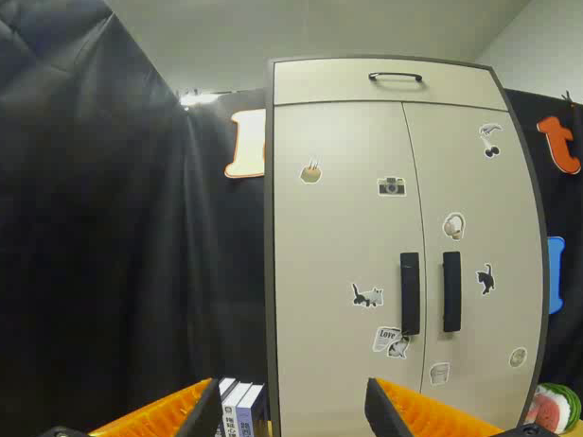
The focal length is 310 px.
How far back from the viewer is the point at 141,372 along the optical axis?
65.1 cm

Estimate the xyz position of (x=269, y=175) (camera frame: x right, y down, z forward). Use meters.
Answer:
(-0.039, -0.087, 0.527)

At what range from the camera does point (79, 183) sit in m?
0.508

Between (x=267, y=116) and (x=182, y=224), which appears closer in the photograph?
(x=267, y=116)

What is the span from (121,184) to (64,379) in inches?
21.14

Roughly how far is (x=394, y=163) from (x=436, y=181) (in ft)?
0.272

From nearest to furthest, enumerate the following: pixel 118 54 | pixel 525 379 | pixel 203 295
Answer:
1. pixel 525 379
2. pixel 118 54
3. pixel 203 295

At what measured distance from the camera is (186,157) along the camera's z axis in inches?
42.72

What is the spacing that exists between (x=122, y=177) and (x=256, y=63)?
0.888 meters

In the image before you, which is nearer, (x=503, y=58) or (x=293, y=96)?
(x=293, y=96)

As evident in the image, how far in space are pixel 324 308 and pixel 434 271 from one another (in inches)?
7.64

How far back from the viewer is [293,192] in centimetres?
51.1

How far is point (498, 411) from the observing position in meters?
0.362

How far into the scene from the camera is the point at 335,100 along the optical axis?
55.0 cm

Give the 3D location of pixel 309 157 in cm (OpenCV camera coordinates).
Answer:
(3.2, -12.3, 52.4)

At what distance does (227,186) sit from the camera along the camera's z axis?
1.044 metres

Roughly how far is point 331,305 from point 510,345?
13.62 inches

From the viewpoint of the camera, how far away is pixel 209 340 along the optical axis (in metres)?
0.928

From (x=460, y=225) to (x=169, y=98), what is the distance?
1.021m

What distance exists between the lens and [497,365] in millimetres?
383

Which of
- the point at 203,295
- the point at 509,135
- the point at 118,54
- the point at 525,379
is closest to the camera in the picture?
the point at 525,379

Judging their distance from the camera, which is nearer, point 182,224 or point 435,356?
point 435,356

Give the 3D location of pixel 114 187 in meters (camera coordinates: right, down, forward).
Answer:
(-0.428, -0.096, 0.647)
